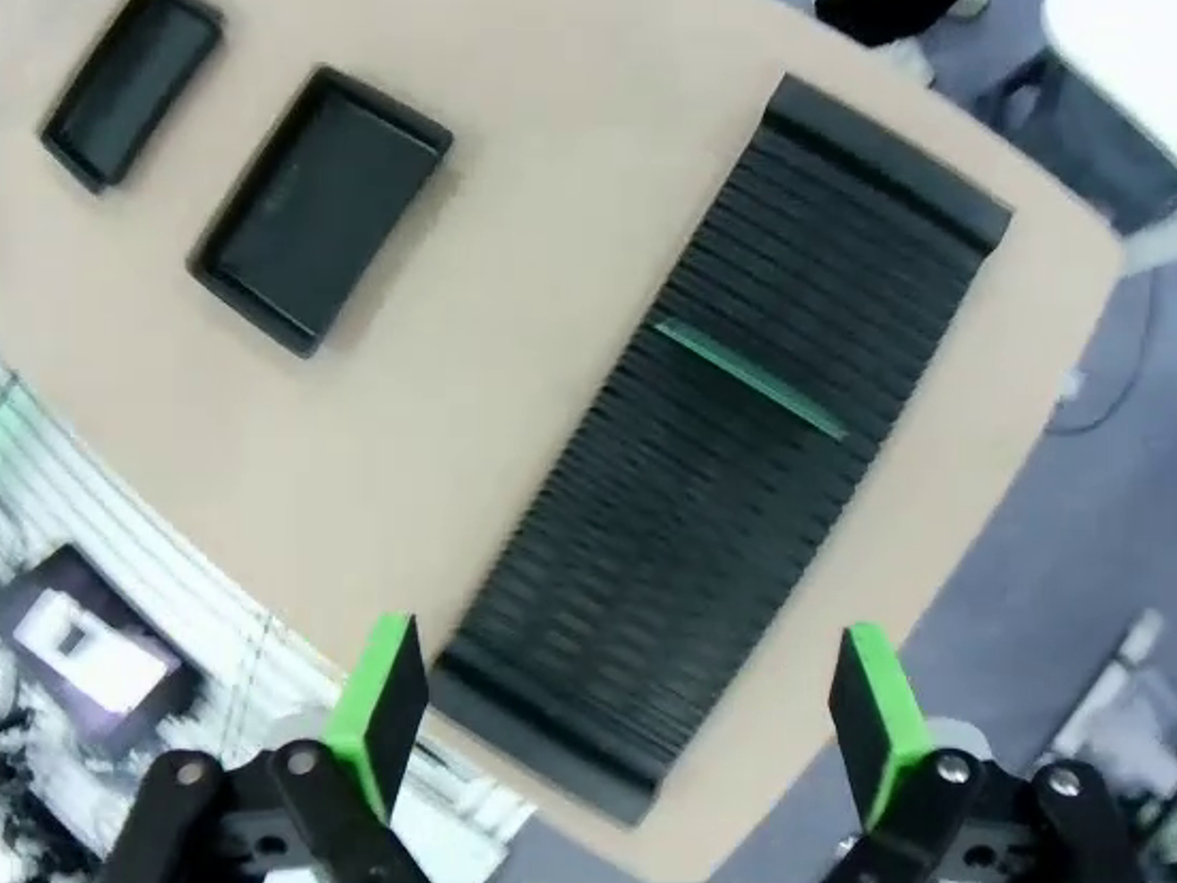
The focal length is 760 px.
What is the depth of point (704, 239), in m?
0.49
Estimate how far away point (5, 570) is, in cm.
71.1
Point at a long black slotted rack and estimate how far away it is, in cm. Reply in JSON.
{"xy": [734, 446], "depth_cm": 48.5}
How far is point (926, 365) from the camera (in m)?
0.47
